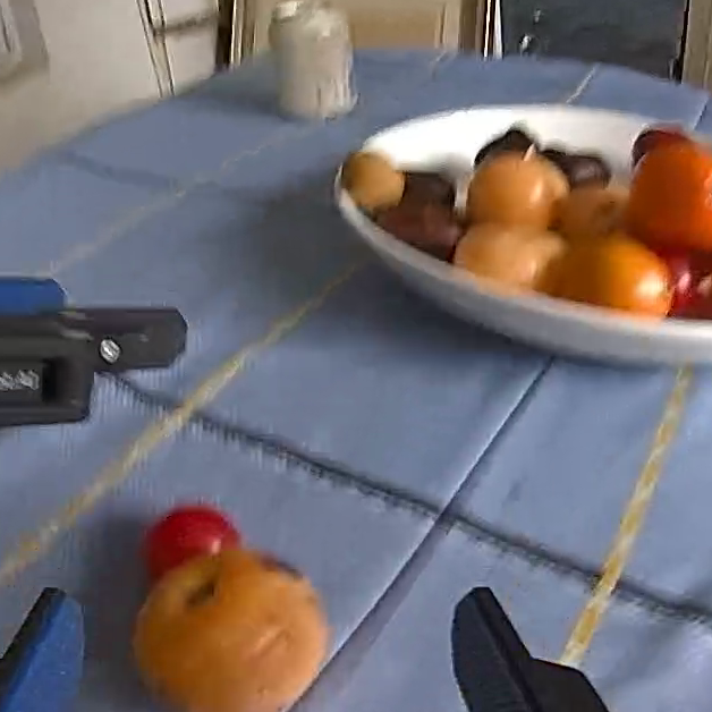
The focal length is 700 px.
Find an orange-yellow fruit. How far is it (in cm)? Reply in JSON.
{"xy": [228, 644], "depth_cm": 14.6}
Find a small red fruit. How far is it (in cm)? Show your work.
Pixel: (191, 532)
Edge pixels: (144, 553), (227, 518)
Size in the image = √((227 − 144)² + (553 − 518)²) = 90 px
Real size ≈ 2.5 cm
Distance = focal length × real size / size in the image = 700 × 2.5 / 90 = 19.4 cm
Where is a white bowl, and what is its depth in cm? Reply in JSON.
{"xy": [435, 143], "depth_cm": 36.5}
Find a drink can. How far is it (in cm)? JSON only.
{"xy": [310, 35], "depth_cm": 46.1}
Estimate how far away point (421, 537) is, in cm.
19.7
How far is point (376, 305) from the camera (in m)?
0.290
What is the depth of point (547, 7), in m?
1.131
